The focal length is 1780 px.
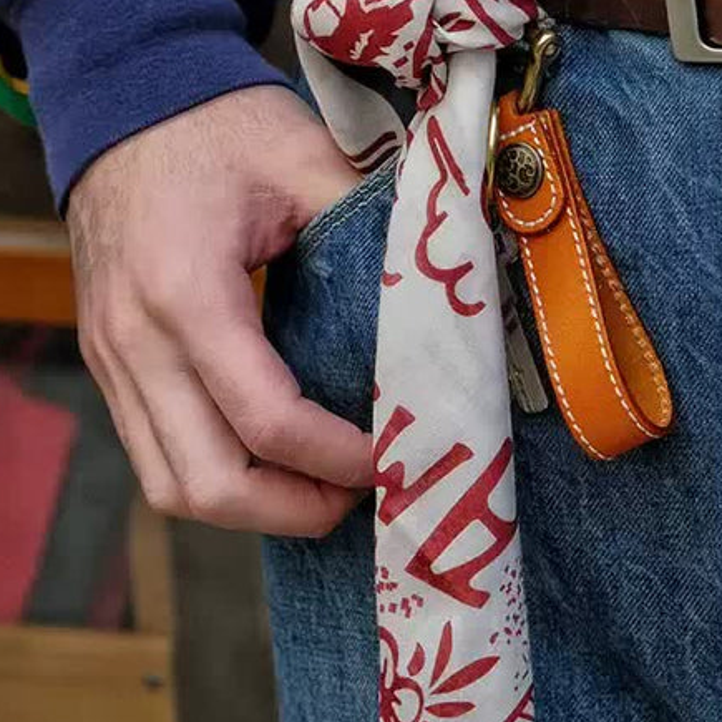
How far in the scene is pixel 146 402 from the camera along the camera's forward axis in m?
0.77

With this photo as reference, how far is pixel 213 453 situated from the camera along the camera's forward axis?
2.45 feet

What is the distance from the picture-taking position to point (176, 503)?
0.77 meters

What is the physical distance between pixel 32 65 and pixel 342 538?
268mm

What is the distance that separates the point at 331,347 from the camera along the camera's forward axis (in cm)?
77

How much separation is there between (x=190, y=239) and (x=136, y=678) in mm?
993

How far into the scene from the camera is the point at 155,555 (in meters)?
1.67

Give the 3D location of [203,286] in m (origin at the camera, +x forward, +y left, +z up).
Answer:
(0.74, 0.07, 0.03)

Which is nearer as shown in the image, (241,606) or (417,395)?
(417,395)

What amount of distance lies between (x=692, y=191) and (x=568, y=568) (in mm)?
171

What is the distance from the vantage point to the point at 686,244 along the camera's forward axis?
2.20 ft

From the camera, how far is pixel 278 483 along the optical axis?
76cm

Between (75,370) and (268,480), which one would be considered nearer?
(268,480)

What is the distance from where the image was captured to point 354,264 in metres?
0.75

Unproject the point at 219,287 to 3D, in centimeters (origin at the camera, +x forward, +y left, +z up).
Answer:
(74, 6, 3)

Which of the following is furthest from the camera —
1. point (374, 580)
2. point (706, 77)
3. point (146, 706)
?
point (146, 706)

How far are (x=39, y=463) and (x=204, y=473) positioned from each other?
1.00m

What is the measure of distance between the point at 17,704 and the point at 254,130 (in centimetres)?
106

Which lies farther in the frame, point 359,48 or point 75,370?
point 75,370

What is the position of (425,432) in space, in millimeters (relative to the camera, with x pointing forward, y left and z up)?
(702, -26, -28)

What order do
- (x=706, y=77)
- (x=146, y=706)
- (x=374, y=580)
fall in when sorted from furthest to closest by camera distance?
(x=146, y=706) > (x=374, y=580) > (x=706, y=77)

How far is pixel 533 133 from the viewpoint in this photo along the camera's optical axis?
0.69m

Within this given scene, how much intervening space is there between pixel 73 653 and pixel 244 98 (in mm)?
992
